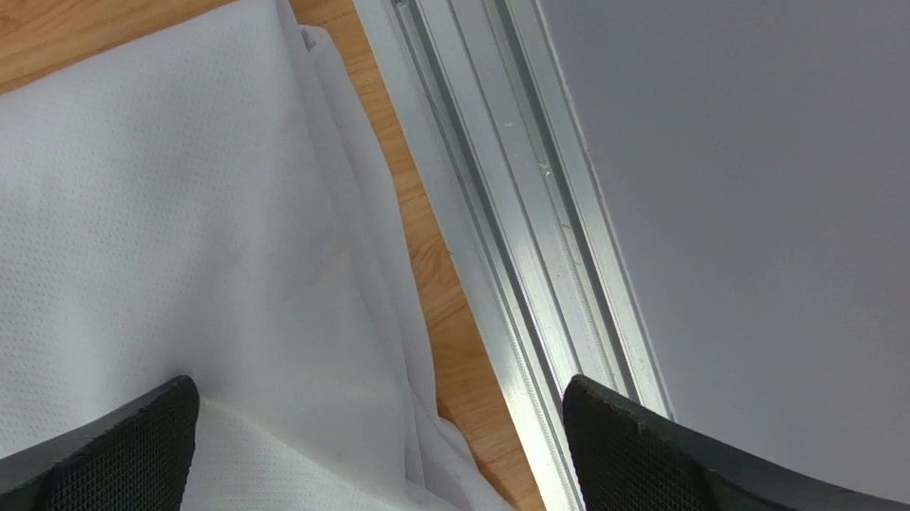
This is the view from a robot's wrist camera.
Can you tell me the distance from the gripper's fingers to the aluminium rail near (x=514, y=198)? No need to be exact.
3 inches

